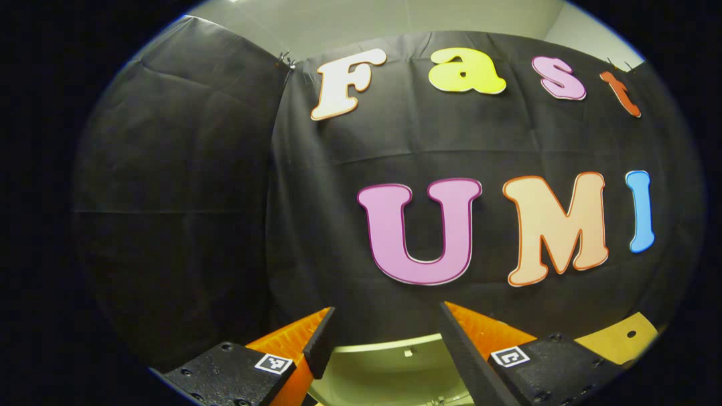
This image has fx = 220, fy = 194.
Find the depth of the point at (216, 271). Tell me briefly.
About 449 millimeters.
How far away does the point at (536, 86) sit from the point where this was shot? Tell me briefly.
Approximately 366 millimeters.
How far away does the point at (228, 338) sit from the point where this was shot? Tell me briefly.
Maybe 407 millimeters.
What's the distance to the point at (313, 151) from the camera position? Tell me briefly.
About 622 millimeters.
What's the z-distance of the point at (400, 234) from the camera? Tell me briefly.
Its depth is about 503 millimeters.
